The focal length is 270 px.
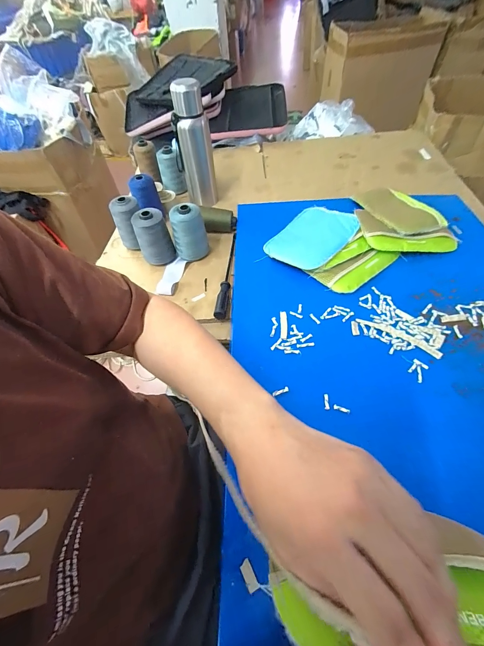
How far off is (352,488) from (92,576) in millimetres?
248

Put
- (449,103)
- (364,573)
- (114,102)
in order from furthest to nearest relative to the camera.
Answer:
(114,102) > (449,103) > (364,573)

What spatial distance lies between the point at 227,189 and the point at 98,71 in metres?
2.216

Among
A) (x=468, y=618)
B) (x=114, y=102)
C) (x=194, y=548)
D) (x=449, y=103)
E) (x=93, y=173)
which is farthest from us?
(x=114, y=102)

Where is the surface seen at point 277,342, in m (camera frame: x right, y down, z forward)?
(0.061, 0.034, 0.466)

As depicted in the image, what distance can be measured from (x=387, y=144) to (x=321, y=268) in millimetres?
666

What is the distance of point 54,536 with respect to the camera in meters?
0.214

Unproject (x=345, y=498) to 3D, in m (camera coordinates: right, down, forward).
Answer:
(0.056, 0.096, 0.148)

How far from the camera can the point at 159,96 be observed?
3.238 ft

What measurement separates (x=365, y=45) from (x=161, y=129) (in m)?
1.735

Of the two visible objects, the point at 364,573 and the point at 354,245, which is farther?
the point at 354,245

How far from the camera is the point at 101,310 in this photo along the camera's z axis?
0.845 feet

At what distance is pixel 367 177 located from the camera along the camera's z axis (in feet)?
2.648

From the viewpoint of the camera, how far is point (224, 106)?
3.418 feet

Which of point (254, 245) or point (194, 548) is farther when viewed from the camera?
point (254, 245)

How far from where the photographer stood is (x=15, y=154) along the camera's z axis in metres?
1.187

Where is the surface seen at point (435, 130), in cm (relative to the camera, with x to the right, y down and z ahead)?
(75.5, -75.2, 106.3)

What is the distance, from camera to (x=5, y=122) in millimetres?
1157

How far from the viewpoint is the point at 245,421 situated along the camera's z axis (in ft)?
0.685

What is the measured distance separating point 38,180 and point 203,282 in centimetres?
124.4

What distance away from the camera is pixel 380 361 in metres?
0.436

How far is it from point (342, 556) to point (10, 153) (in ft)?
5.594

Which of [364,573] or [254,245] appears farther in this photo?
[254,245]
